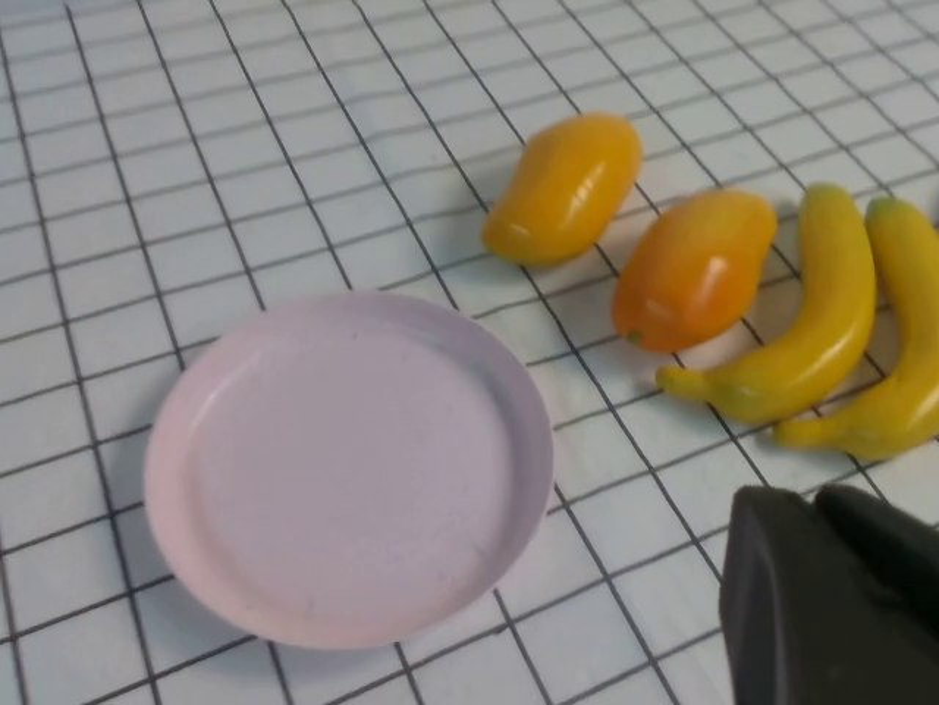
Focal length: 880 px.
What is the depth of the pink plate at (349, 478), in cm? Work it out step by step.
True size ≈ 18.2 cm
Opposite edges: (167, 560), (530, 378)
Size in pixels = √((530 - 167)² + (560 - 378)²) = 406 px
Depth = focal length · true size / size in pixels = 880 · 18.2 / 406 = 39.4 cm
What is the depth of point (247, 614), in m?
0.363
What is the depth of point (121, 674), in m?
0.362
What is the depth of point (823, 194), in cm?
48.0
